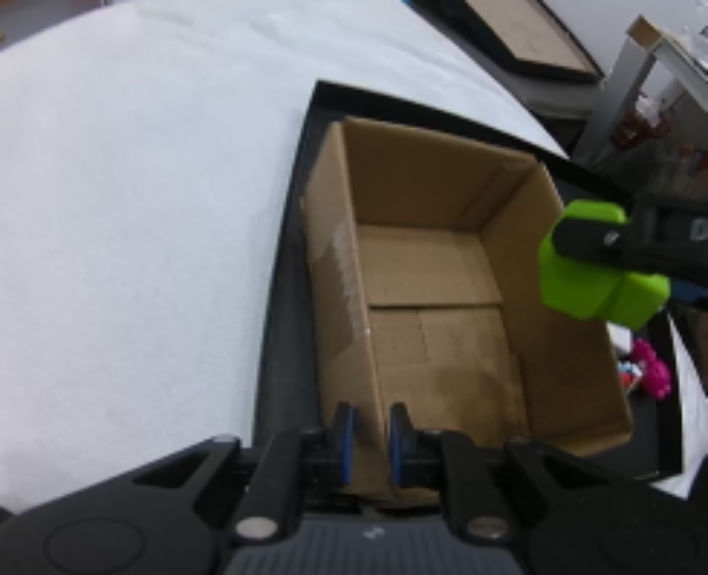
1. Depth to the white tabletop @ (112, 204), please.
~25.9 centimetres.
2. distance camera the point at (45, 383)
~19.0 centimetres.
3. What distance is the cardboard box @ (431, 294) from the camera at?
~27.0 centimetres.
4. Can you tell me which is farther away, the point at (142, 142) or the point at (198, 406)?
The point at (142, 142).
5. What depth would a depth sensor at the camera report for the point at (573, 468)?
~7.4 centimetres.
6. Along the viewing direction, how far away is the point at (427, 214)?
~28.4 centimetres.
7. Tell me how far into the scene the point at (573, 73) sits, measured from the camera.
~62.0 centimetres.
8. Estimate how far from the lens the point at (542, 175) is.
~24.4 centimetres.
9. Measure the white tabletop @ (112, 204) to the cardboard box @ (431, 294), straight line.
~24.9 centimetres.
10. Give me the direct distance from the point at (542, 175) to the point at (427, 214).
~8.9 centimetres.
